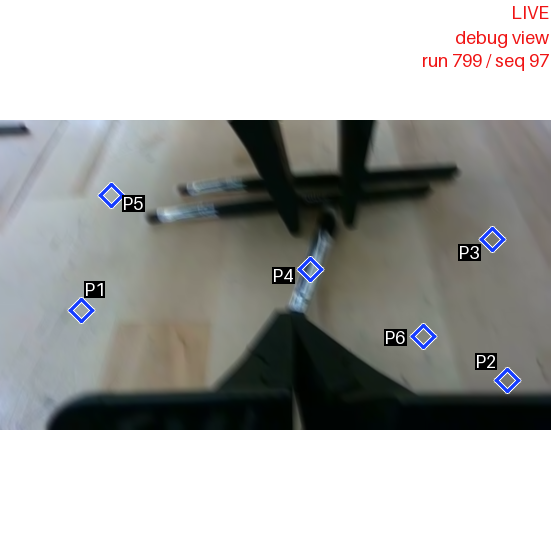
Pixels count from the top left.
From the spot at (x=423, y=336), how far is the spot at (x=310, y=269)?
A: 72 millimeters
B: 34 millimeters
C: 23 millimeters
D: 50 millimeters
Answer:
D
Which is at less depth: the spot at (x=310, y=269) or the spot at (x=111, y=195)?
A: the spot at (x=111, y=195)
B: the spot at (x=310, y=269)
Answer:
B
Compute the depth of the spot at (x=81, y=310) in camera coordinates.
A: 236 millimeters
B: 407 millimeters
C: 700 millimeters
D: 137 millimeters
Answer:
D
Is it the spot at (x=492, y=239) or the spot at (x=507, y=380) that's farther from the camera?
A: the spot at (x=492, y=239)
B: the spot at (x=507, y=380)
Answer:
A
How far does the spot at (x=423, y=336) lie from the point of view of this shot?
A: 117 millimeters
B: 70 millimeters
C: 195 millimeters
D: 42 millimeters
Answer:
A
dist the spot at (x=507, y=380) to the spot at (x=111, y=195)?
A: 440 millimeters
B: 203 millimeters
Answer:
B
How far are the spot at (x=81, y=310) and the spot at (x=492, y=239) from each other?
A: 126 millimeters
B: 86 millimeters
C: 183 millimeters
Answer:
C
